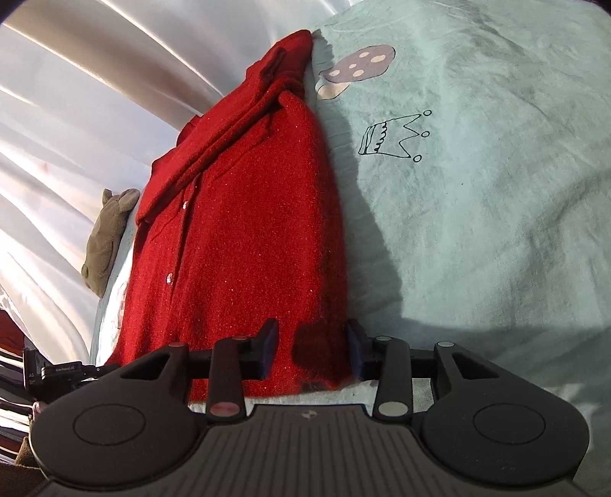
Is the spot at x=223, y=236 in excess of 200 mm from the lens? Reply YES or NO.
YES
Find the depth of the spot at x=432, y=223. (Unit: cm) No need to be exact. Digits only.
15
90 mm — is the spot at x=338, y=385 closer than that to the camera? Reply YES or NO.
NO
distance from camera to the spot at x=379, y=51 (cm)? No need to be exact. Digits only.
24
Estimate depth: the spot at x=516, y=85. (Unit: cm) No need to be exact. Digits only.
12
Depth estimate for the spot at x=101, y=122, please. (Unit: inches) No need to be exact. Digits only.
20
